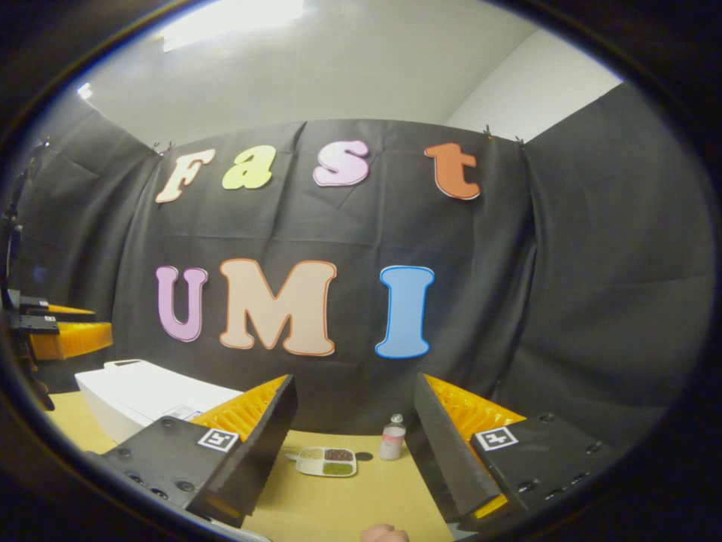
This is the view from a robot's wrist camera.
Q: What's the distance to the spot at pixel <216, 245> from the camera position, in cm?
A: 71 cm
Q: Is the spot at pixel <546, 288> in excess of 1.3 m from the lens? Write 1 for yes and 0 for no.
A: 0
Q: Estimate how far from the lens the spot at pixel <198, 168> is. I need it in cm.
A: 76 cm
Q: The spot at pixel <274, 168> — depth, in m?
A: 0.76 m
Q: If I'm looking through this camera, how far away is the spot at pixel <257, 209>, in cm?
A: 73 cm
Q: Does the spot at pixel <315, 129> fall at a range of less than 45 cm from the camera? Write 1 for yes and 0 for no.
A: 0
